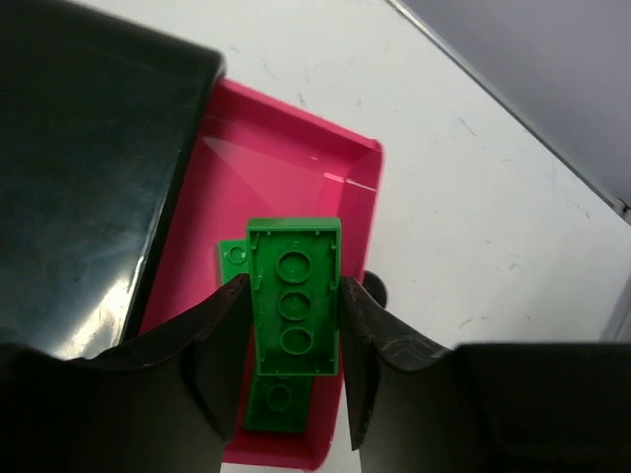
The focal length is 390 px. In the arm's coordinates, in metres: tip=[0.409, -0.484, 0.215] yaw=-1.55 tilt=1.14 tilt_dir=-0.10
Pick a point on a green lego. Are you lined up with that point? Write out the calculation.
Green lego: at (292, 251)
Spot straight below the gripper: (294, 283)
Error right in the image ≈ -0.005 m
Error up in the image ≈ 0.009 m
Image right, in the arm's axes = (cos(yaw), sin(yaw)) = (cos(-1.55), sin(-1.55)) = (0.021, -1.000)
Image up, in the arm's axes = (-sin(yaw), cos(yaw)) = (1.000, 0.021)
Move = error right × image right + error up × image up = -0.005 × (0.021, -1.000) + 0.009 × (1.000, 0.021) = (0.009, 0.005) m
New position = tip + move = (0.409, -0.484) + (0.009, 0.005) = (0.418, -0.479) m
Distance to move = √(0.009² + 0.005²) = 0.010 m
Lined up (within 0.02 m)? 0.010 < 0.02, so yes
